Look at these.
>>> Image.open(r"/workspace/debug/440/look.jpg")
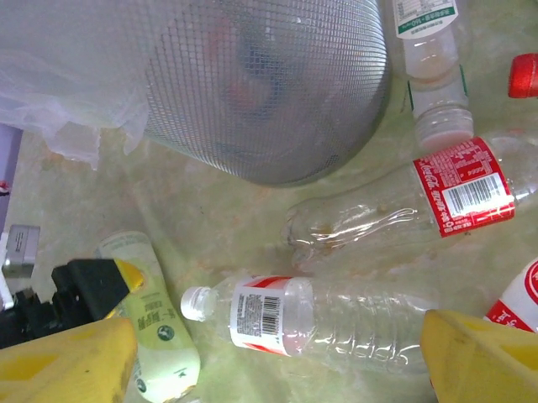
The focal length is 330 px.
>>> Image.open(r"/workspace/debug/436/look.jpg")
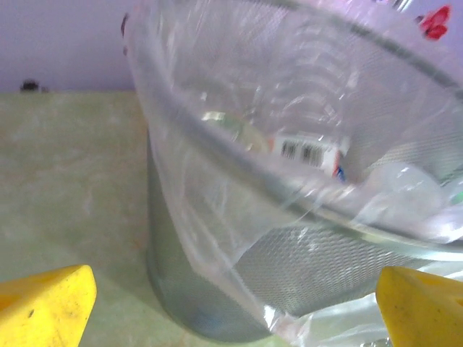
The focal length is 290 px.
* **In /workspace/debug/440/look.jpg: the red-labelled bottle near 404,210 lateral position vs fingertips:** right: 10 centimetres
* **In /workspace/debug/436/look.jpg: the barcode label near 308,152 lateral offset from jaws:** right: 5 centimetres
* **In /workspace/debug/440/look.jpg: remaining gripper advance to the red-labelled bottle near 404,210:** 15 centimetres
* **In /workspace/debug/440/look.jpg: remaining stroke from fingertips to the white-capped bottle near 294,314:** 12 centimetres
